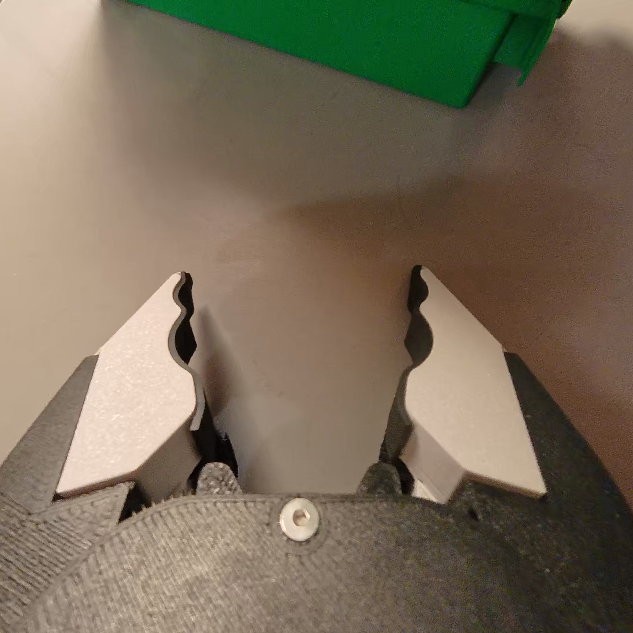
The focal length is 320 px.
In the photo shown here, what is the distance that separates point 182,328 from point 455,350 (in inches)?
3.15

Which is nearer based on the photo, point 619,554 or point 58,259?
point 619,554

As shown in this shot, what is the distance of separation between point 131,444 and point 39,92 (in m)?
0.261

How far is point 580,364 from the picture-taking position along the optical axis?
13.8 cm

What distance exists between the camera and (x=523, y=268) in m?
0.148

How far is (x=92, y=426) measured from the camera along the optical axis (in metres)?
0.067

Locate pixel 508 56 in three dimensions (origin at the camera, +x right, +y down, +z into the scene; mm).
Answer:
(83, -113, 139)

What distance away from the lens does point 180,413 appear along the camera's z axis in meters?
0.071

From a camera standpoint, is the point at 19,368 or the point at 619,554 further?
the point at 19,368

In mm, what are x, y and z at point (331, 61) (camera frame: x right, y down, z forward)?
(8, -143, 174)

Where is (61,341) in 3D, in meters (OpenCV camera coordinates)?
(-0.130, 0.012, 0.158)

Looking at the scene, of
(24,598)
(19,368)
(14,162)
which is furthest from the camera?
(14,162)

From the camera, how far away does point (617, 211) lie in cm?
15.0

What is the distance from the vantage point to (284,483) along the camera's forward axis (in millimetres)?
137

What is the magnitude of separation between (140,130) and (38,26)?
0.134 metres

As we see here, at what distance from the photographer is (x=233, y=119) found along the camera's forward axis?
17.9 cm

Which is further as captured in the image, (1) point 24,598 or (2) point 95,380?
(2) point 95,380

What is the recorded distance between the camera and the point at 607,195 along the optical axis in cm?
15.2

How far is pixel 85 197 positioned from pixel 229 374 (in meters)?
0.135

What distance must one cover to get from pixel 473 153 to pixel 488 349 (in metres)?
0.119

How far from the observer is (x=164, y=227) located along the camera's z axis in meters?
0.167

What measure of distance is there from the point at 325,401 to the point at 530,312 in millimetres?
96

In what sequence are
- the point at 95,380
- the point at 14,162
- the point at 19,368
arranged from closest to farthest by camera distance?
1. the point at 95,380
2. the point at 19,368
3. the point at 14,162
